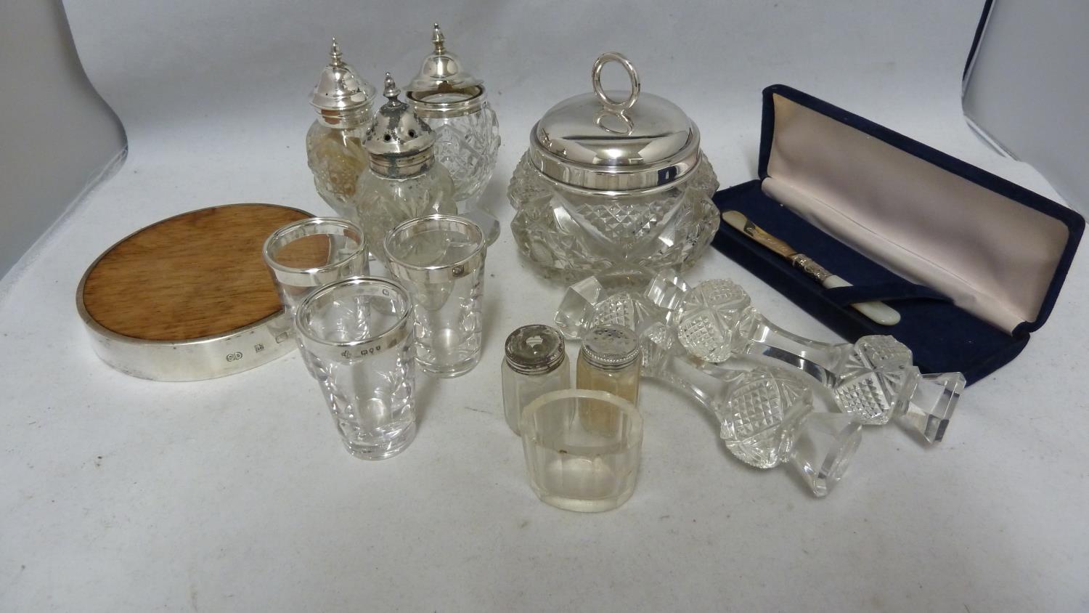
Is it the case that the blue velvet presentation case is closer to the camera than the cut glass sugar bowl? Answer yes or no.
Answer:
No.
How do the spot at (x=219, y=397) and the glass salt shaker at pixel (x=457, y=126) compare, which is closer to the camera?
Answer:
The spot at (x=219, y=397) is closer.
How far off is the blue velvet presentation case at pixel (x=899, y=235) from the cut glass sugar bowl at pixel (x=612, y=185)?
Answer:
Somewhere around 0.186 meters.
